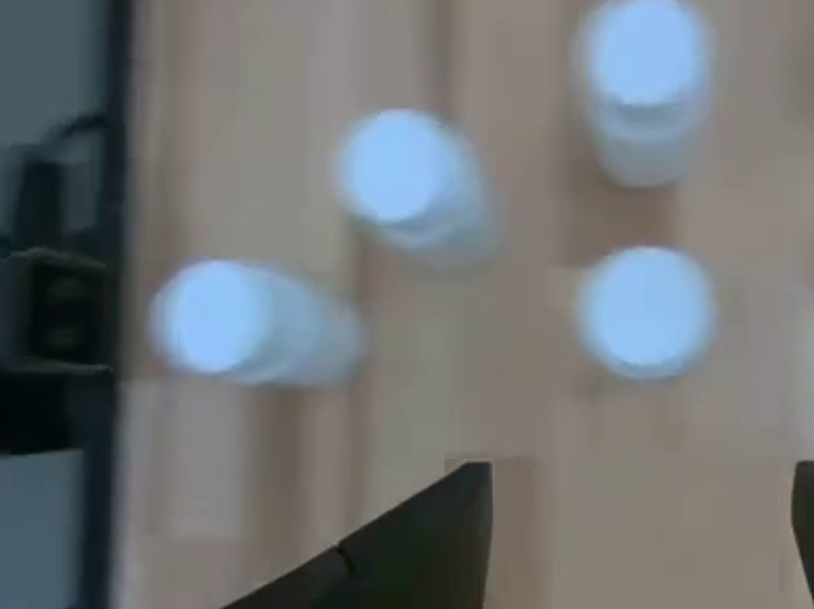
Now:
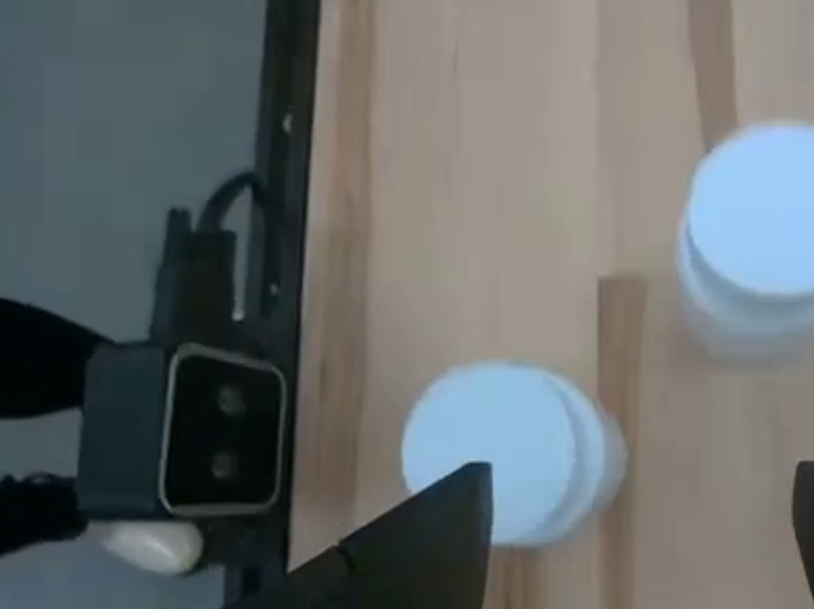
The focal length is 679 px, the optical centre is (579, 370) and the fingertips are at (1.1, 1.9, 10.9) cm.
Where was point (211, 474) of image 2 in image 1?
[47, 342]
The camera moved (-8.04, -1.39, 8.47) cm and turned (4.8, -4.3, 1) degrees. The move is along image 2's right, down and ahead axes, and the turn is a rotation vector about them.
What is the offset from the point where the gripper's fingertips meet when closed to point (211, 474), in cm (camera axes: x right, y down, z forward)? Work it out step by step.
Match in image 1: (47, 342)
Lens distortion: too large to triangulate
Estimated depth ~ 17.6 cm
Right of the camera = (x - centre x) * depth / focal length = (211 - 579) * 17.6 / 679 = -9.5 cm
Down from the camera = (y - centre y) * depth / focal length = (474 - 370) * 17.6 / 679 = 2.7 cm
Offset = (right, down, depth) - fingertips = (-9.5, 2.7, 17.6) - (1.1, 1.9, 10.9) = (-10.6, 0.8, 6.7) cm
Between the fingers? no
